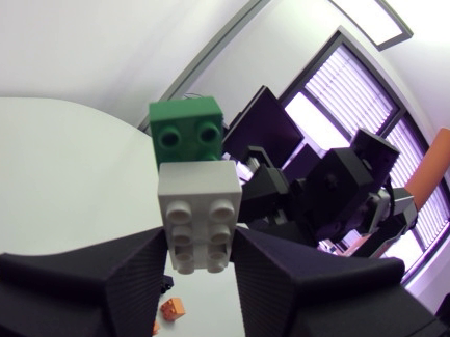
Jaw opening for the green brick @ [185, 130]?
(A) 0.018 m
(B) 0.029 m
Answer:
B
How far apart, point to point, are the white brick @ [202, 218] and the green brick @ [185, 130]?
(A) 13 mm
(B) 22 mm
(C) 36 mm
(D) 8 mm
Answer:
C
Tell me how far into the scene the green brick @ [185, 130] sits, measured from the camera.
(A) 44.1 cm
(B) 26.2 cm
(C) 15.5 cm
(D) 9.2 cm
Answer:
D
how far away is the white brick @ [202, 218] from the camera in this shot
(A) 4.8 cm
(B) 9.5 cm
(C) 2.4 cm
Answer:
B
